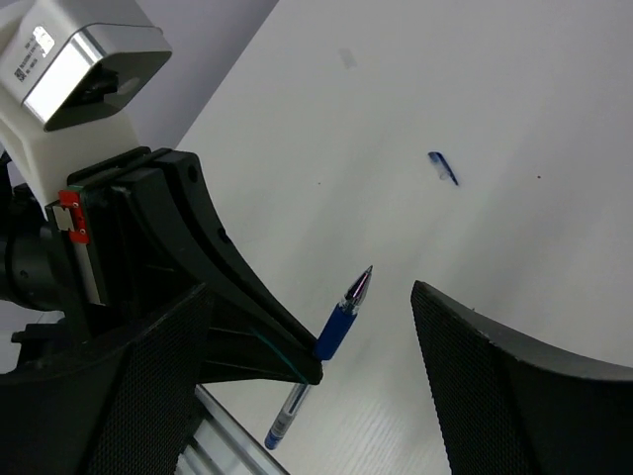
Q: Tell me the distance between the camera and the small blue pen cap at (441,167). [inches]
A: The small blue pen cap at (441,167) sits about 15.8 in away.
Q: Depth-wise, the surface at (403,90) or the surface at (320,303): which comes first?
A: Going with the surface at (320,303).
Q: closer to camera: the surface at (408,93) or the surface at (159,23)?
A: The closer one is the surface at (408,93).
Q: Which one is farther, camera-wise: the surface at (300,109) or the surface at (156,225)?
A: The surface at (300,109), by depth.
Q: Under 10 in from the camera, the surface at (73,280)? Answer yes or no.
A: yes
